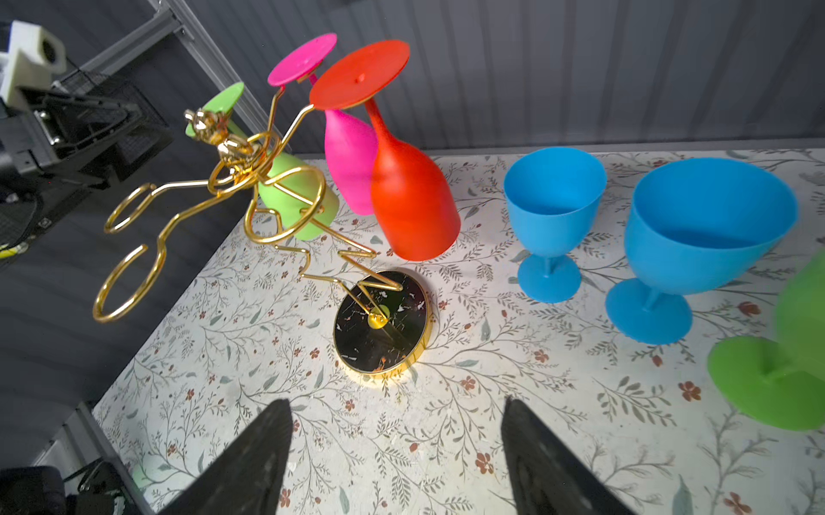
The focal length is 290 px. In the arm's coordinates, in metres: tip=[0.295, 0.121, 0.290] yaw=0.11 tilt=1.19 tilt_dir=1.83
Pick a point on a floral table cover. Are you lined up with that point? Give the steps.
Floral table cover: at (396, 446)
Going straight down, the gripper lands at: (490, 478)
Offset right in the picture ≈ -0.103 m
Offset up in the picture ≈ 0.033 m
Picture right, in the arm's axes = (cos(yaw), sin(yaw)) = (cos(0.11), sin(0.11)) = (0.994, 0.110)
Picture up, in the arm's axes = (-sin(yaw), cos(yaw)) = (-0.110, 0.994)
Move = offset right × picture right + offset up × picture up = -0.103 × (0.994, 0.110) + 0.033 × (-0.110, 0.994) = (-0.106, 0.021) m
Target = tip + move = (0.295, 0.121) + (-0.106, 0.021) = (0.189, 0.142) m
Length of the move = √((-0.106)² + 0.021²) = 0.108 m
Lined up (within 0.02 m)? 0.108 ≥ 0.02, so no
